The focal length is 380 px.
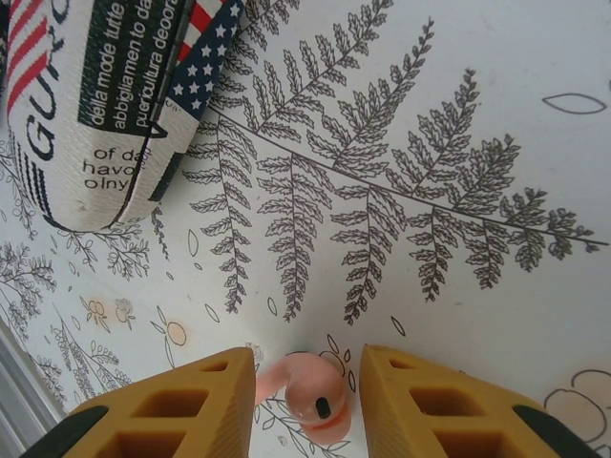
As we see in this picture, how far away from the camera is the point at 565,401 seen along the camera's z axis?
0.245 ft

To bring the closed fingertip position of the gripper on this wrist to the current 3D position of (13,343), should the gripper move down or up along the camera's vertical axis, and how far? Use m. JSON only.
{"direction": "down", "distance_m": 0.022}

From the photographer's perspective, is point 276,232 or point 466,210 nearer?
point 466,210

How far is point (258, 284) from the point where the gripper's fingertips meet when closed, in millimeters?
26

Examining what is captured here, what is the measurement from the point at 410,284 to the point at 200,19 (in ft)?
0.244

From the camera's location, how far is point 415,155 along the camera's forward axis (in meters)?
0.080

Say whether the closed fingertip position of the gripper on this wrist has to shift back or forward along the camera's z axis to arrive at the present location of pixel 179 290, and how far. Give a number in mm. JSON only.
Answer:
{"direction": "forward", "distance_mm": 27}

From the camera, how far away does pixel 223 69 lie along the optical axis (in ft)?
0.326

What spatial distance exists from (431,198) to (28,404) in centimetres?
21.7

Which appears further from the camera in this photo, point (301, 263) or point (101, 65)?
point (301, 263)

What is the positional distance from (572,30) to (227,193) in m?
0.083

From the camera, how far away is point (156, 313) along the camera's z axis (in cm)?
12.8

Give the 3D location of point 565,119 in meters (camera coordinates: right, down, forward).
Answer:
(0.047, -0.020, 0.067)

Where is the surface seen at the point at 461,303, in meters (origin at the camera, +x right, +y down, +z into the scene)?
(0.033, 0.016, 0.081)

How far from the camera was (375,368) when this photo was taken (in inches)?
3.09

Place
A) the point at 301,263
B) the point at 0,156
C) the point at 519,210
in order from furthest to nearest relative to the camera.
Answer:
the point at 0,156 → the point at 301,263 → the point at 519,210

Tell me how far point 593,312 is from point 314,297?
5.9 centimetres

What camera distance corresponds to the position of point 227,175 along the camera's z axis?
0.104m

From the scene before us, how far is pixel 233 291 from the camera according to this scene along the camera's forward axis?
11.1 cm

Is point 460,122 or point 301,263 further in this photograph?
point 301,263

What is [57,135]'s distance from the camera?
0.082 meters

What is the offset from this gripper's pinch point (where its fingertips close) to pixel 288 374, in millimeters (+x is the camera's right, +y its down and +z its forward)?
(-5, 3, 2)

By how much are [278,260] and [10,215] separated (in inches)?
5.43

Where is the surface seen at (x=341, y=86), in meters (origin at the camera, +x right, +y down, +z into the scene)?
(0.008, -0.032, 0.085)

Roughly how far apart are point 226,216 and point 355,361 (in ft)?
0.172

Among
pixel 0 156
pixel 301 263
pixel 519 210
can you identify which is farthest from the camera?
pixel 0 156

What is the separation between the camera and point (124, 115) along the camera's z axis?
0.083 m
